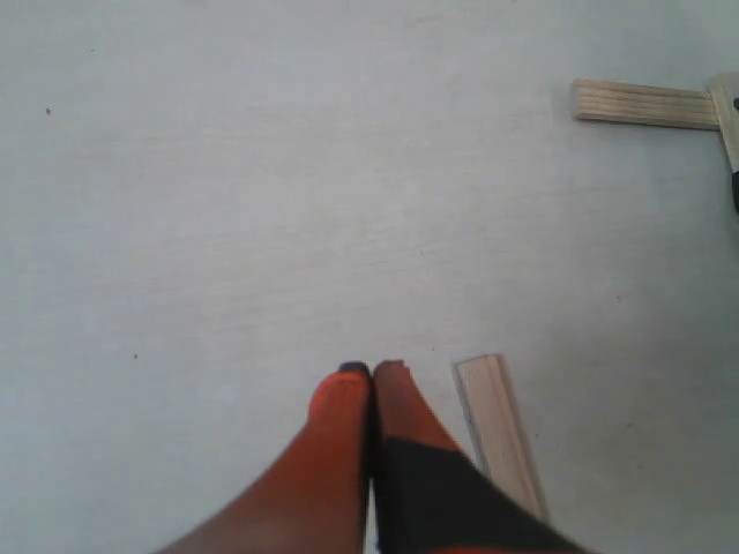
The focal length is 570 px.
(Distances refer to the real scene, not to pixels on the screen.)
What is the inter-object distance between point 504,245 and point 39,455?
21.6 centimetres

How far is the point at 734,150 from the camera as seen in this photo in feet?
1.016

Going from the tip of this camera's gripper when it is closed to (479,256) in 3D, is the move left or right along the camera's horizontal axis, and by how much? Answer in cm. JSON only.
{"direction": "right", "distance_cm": 5.3}

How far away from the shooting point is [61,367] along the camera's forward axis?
0.741 ft

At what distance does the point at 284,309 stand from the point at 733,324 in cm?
23.2

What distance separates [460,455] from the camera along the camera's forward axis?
82 mm

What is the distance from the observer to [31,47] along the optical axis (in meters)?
0.247

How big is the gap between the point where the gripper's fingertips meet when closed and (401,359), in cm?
13.8

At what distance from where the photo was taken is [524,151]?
292 mm

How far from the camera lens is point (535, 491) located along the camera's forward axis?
0.840ft

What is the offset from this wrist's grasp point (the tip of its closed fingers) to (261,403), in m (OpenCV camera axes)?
(-0.046, 0.032, 0.120)

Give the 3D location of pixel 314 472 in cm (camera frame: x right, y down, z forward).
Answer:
(-0.7, 2.9, 7.6)

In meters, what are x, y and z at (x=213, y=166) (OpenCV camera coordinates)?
(-0.069, -0.038, 0.255)

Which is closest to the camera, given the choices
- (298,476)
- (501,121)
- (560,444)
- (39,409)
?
(298,476)

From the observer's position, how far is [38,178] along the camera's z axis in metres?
0.237

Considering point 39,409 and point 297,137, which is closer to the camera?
point 39,409

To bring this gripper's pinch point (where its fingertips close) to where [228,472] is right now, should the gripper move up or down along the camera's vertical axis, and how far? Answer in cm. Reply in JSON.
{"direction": "down", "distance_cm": 5.8}

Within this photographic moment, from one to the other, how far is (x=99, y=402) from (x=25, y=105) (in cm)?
12.8

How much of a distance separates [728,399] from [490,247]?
0.144 meters

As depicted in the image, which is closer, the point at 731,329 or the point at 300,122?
the point at 300,122

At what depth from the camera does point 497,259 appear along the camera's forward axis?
276 mm

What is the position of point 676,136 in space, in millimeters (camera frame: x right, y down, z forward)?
(168, -63, 314)

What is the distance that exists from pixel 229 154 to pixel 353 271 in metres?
0.078

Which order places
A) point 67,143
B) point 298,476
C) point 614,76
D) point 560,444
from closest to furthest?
point 298,476
point 67,143
point 560,444
point 614,76

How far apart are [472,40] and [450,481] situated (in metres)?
0.267

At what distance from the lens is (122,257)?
0.783ft
